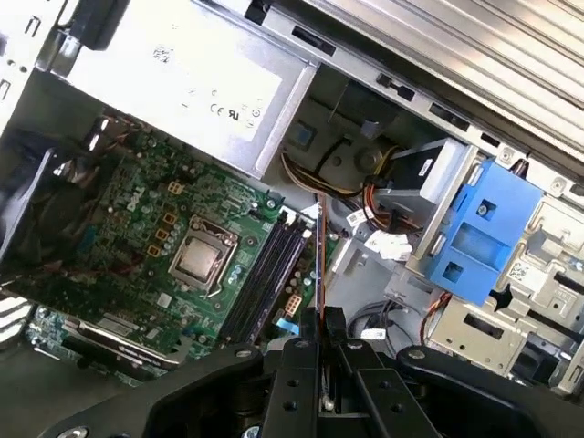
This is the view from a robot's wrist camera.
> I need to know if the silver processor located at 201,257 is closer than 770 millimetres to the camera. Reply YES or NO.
YES
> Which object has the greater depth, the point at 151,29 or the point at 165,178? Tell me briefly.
The point at 165,178, I'd say.
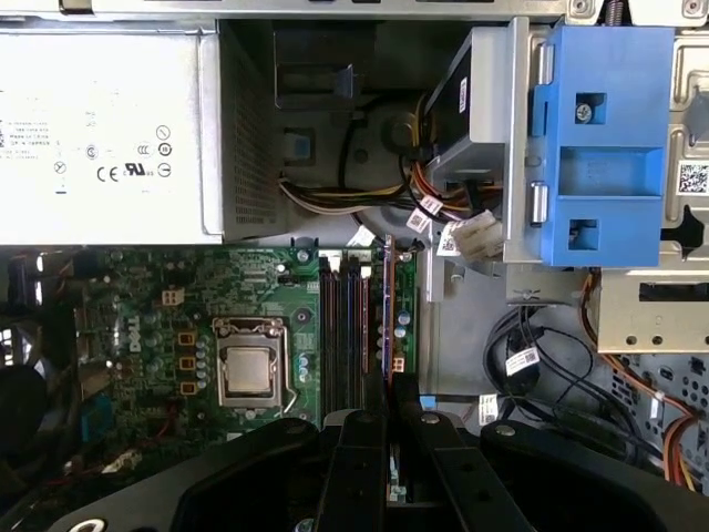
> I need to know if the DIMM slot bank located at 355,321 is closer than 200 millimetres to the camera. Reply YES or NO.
NO
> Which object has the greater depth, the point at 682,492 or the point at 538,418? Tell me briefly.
The point at 538,418, I'd say.
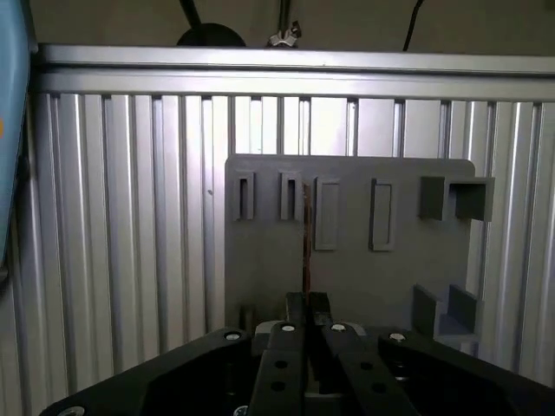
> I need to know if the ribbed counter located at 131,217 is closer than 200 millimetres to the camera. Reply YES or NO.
NO
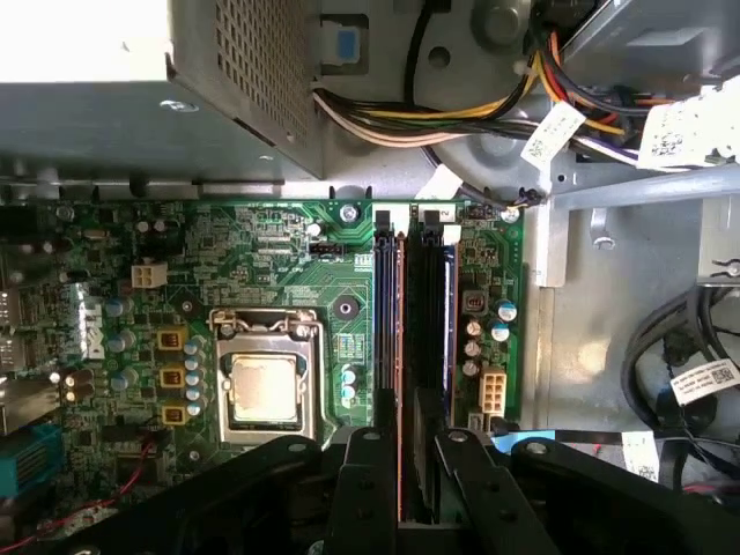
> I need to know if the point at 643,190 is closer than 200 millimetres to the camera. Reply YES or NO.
YES
